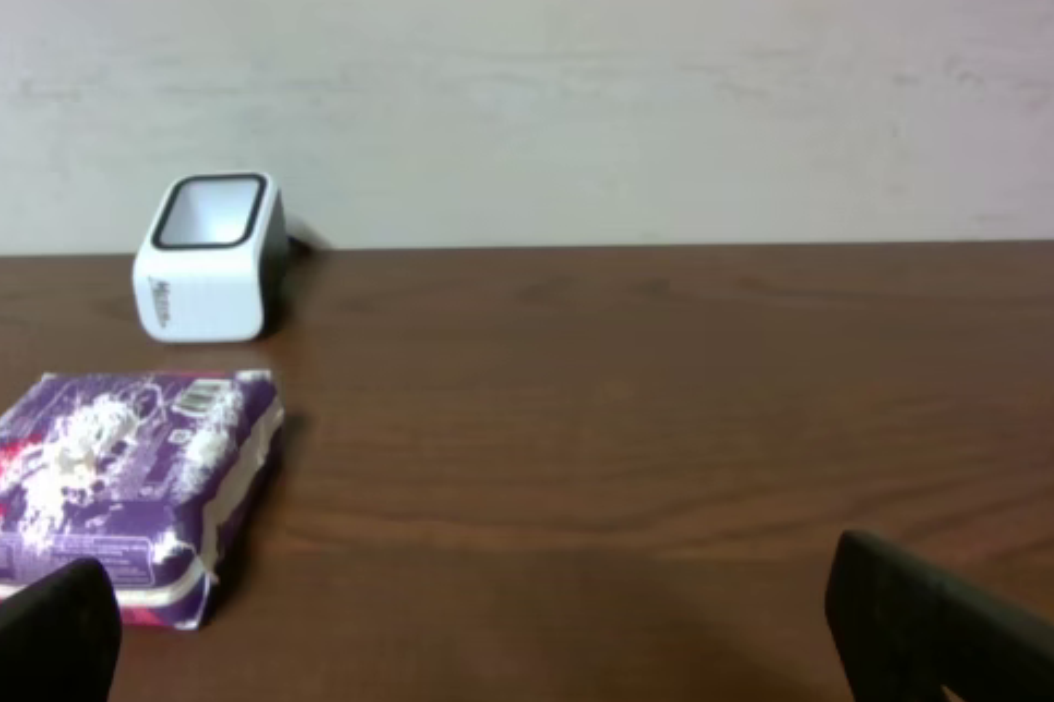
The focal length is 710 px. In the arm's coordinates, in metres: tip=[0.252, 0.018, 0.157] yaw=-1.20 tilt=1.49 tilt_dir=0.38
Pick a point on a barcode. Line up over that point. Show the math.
Barcode: at (195, 400)
Going straight down, the gripper lands: below the image
Offset right in the image ≈ -0.131 m
Offset up in the image ≈ 0.216 m
Image right, in the arm's axes = (cos(yaw), sin(yaw)) = (cos(-1.20), sin(-1.20)) = (0.362, -0.932)
Image up, in the arm's axes = (-sin(yaw), cos(yaw)) = (0.932, 0.362)
Move = offset right × image right + offset up × image up = -0.131 × (0.362, -0.932) + 0.216 × (0.932, 0.362) = (0.154, 0.200) m
Target = tip + move = (0.252, 0.018) + (0.154, 0.200) = (0.406, 0.218) m
Distance to move = √(0.154² + 0.200²) = 0.252 m
Already lined up (within 0.02 m)? 0.252 ≥ 0.02, so no
